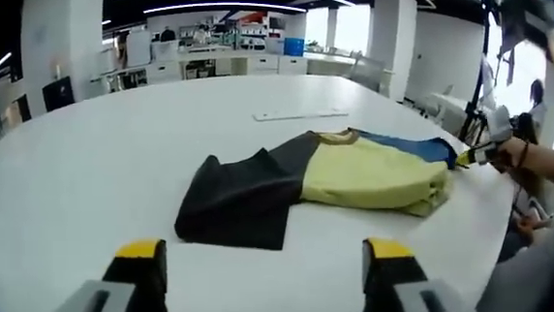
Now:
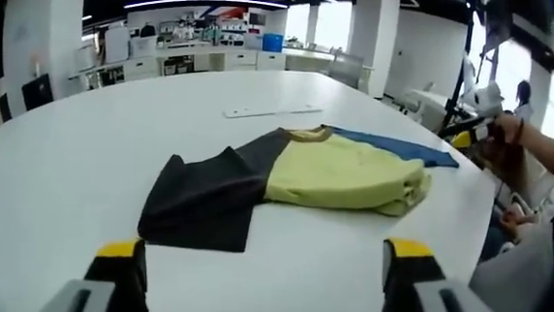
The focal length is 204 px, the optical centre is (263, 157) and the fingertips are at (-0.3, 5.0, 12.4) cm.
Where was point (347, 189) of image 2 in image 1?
[379, 190]
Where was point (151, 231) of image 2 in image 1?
[188, 229]
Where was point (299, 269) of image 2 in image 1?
[335, 266]
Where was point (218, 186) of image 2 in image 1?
[255, 186]
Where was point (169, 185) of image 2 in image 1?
[205, 185]
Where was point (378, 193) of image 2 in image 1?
[407, 193]
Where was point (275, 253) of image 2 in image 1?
[312, 251]
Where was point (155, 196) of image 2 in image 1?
[192, 195]
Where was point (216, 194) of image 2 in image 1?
[253, 193]
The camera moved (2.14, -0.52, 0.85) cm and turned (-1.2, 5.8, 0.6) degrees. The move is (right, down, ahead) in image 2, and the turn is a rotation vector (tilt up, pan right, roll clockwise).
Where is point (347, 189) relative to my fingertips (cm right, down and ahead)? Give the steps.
Same point in image 1: (379, 190)
Lens distortion: too large to triangulate
Depth ~ 26.0 cm
Right of the camera ~ 11.6 cm
Down from the camera ~ 4.3 cm
Offset = (right, down, depth) - fingertips = (11.6, 4.3, 26.0) - (-0.3, 5.0, 12.4) = (11.9, -0.7, 13.6) cm
Between the fingers? no
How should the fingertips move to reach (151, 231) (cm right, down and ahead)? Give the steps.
Same point in image 1: (188, 229)
Lens distortion: too large to triangulate
Depth ~ 20.2 cm
Right of the camera ~ -13.1 cm
Down from the camera ~ 8.6 cm
Offset = (right, down, depth) - fingertips = (-13.1, 8.6, 20.2) - (-0.3, 5.0, 12.4) = (-12.8, 3.6, 7.8) cm
Between the fingers? no
